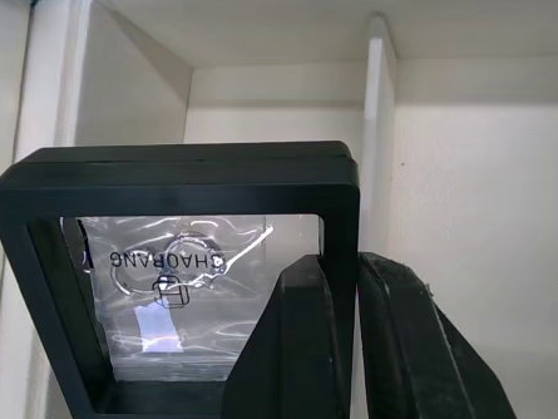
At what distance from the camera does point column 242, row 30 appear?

15.0 cm

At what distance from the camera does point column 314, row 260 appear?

9.7 cm

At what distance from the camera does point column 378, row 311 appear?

7.3 cm

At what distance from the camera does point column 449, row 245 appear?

14.7 cm

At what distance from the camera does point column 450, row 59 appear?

15.3 cm

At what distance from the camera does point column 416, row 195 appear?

15.3 cm

